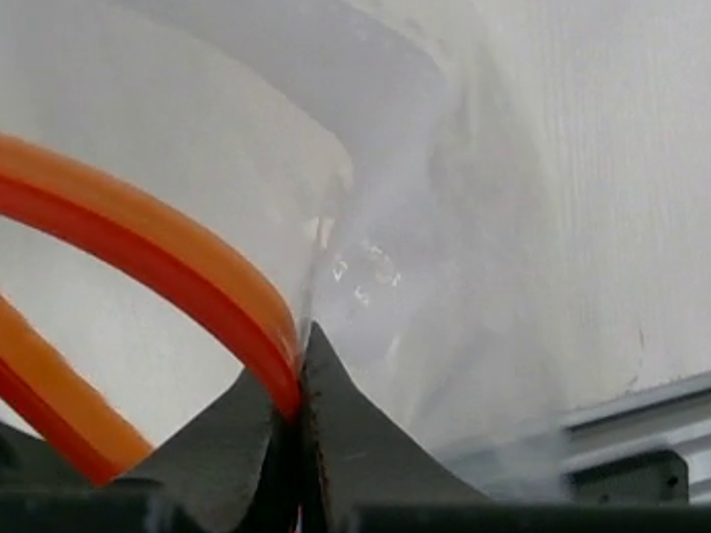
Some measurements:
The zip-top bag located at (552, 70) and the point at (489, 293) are eleven centimetres apart.
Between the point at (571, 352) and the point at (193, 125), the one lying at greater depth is the point at (571, 352).
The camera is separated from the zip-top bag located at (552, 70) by thirty-eight centimetres.
